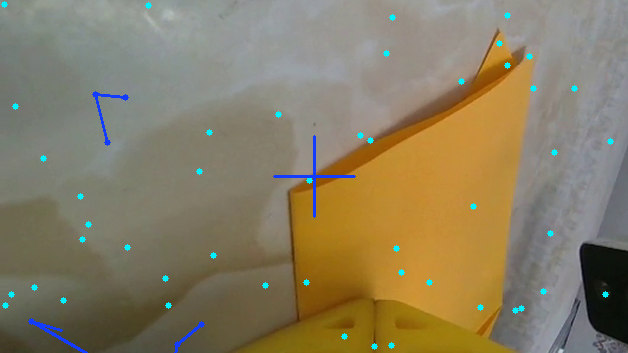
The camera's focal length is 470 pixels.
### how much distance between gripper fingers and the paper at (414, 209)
2.5 centimetres.

